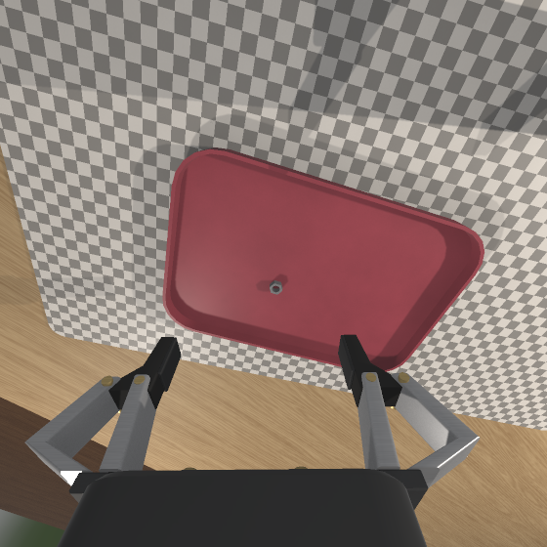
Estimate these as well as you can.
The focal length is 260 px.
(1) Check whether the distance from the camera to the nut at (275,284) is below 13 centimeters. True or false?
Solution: False.
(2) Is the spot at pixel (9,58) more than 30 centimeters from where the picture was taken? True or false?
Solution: False.
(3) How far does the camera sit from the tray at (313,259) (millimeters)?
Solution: The tray at (313,259) sits about 203 millimeters away.
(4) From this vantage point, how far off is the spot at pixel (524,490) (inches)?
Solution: That's 14.9 inches.
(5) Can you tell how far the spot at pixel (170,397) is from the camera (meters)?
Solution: 0.306 meters from the camera.
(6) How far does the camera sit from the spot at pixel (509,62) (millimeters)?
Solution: The depth is 141 millimeters.
